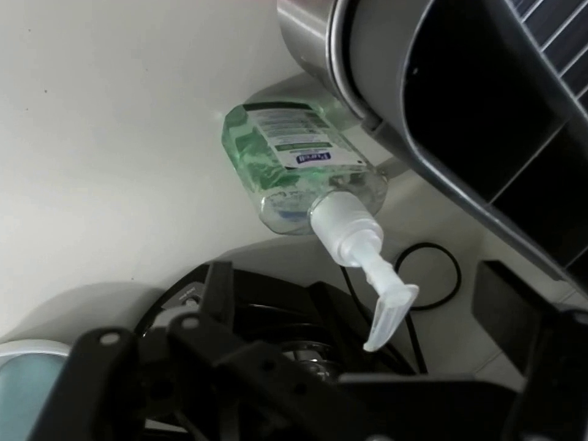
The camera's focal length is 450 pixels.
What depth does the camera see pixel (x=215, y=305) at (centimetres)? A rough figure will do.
12cm
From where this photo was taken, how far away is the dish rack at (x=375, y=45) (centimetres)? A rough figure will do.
15cm
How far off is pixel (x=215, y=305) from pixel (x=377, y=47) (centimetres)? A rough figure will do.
10cm
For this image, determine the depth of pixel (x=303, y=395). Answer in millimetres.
83mm
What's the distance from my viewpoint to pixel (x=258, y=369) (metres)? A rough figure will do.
0.09m
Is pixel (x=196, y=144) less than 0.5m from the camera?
yes
